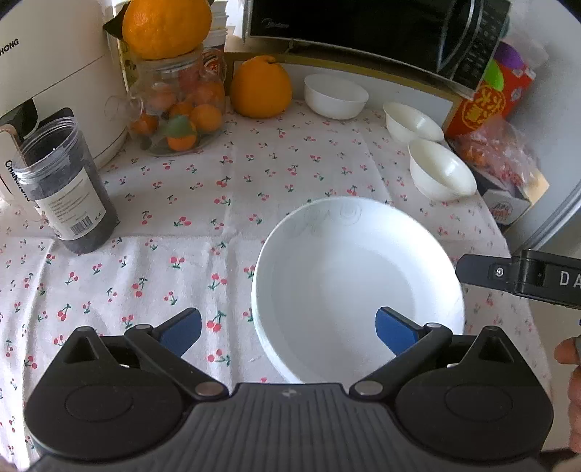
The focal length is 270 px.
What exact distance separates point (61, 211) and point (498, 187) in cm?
86.9

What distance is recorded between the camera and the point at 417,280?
231mm

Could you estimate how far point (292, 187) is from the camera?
30.7cm

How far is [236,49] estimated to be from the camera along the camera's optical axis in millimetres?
377

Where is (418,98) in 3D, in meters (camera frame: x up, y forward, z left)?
(0.311, 0.458, -0.274)

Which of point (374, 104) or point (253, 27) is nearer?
point (253, 27)

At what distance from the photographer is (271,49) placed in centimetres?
38.9

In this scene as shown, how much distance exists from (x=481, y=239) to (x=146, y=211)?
42.6cm

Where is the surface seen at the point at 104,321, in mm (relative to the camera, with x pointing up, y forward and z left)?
(-64, 189, 159)

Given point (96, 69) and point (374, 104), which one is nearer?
point (96, 69)

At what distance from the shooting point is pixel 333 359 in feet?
0.65

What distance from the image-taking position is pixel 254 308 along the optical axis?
17.4 centimetres

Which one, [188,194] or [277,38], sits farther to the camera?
[277,38]

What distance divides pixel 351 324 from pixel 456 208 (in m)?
0.26

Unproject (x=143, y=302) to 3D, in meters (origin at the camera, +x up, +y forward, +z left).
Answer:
(-0.048, 0.205, 0.124)

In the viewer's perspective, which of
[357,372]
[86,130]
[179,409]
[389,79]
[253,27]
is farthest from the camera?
[389,79]

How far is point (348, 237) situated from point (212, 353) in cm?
15.8

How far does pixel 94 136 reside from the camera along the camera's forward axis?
0.784 feet

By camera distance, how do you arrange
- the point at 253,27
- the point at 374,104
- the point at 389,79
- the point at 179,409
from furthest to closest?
the point at 374,104
the point at 389,79
the point at 253,27
the point at 179,409

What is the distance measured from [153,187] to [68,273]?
13.7 cm

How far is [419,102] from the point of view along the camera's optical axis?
465mm

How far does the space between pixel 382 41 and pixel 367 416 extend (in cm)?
48.6

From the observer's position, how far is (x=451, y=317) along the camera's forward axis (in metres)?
0.19
